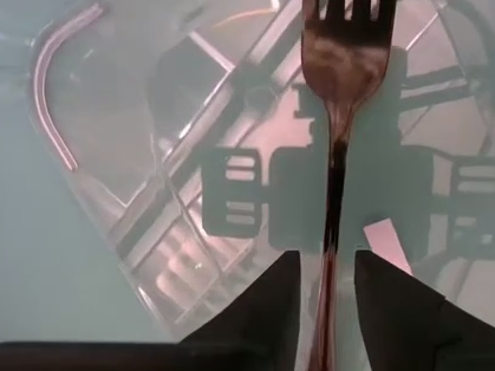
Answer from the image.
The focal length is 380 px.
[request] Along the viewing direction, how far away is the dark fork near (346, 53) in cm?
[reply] 10.7 cm
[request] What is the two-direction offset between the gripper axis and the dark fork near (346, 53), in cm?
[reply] right 0.6 cm / up 5.7 cm
